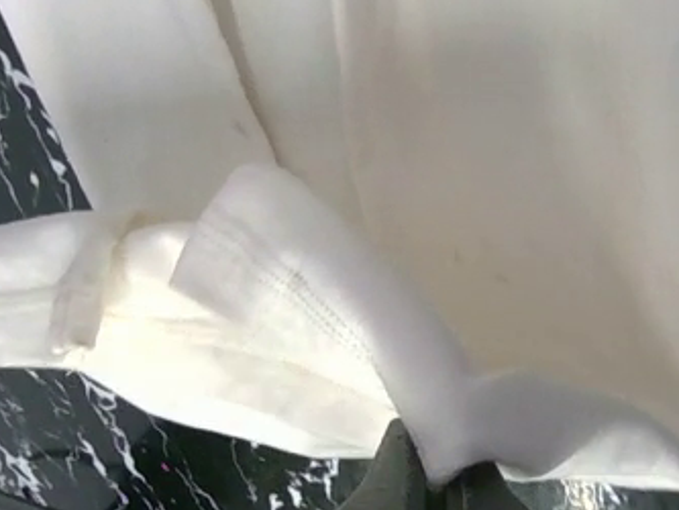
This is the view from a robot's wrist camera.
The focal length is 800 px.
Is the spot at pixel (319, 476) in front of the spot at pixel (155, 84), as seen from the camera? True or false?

false

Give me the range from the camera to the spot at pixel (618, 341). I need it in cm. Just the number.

24.5

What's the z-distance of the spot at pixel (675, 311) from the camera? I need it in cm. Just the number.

23.1

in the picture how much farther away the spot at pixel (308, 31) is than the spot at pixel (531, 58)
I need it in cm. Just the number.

3.6

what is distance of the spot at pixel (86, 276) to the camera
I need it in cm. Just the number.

23.0

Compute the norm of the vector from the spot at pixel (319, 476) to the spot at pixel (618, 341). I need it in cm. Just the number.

18.7

